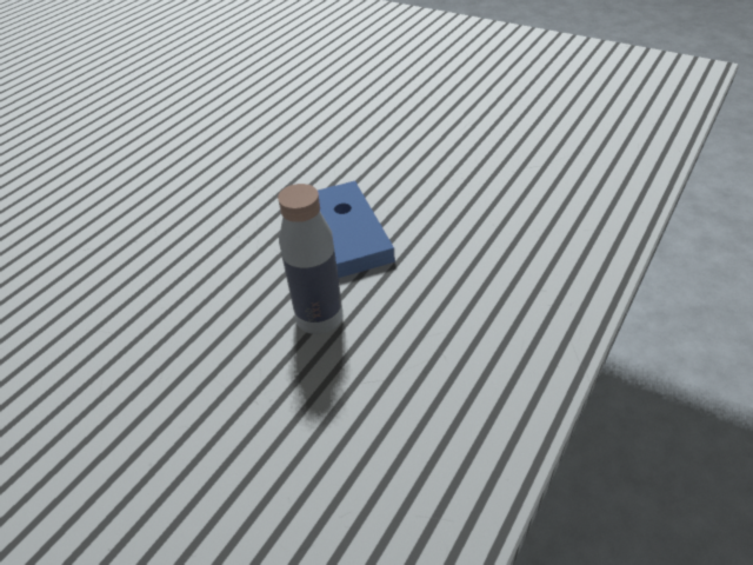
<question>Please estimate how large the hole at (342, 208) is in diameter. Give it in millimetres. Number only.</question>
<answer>18</answer>
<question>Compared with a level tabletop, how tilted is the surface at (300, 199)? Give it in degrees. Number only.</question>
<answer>0</answer>
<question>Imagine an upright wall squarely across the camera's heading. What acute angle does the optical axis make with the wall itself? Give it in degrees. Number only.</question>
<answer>46</answer>
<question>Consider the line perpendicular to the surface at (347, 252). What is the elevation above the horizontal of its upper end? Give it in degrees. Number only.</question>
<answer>90</answer>
